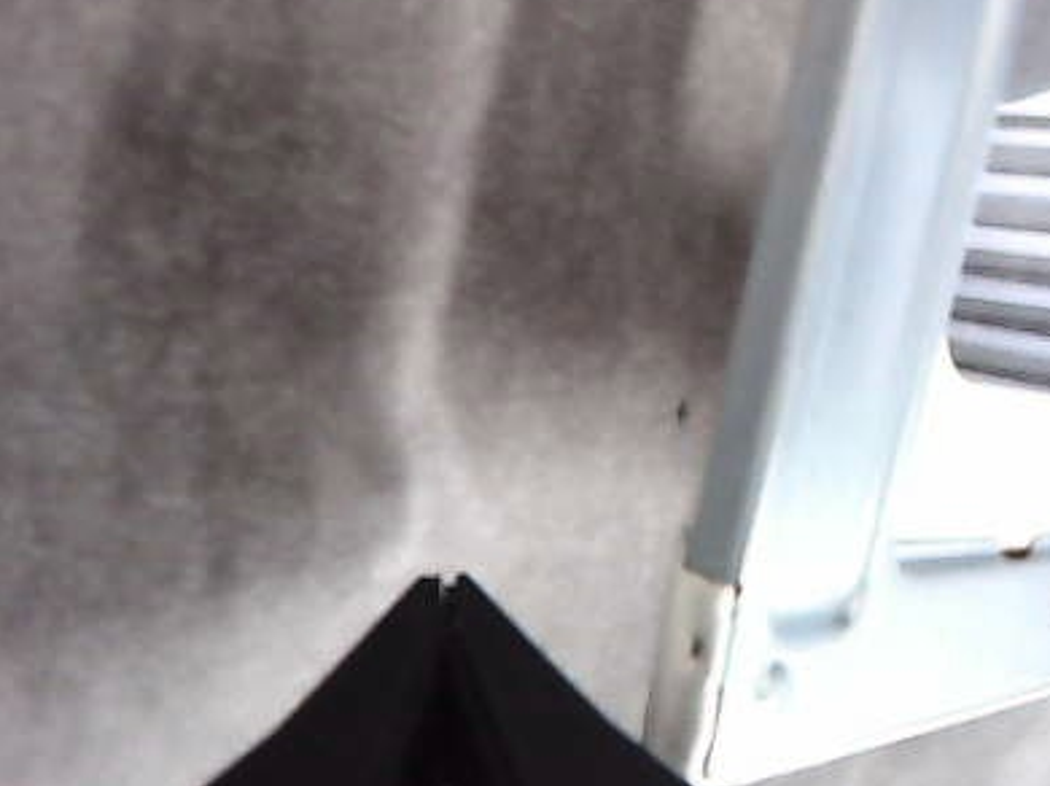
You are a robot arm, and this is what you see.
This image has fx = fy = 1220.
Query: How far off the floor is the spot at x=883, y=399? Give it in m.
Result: 0.047 m.
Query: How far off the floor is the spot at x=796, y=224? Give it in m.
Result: 0.044 m.
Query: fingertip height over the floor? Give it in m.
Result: 0.024 m.
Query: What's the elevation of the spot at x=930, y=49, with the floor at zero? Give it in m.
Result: 0.046 m.
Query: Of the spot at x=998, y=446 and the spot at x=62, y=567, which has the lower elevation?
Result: The spot at x=62, y=567.
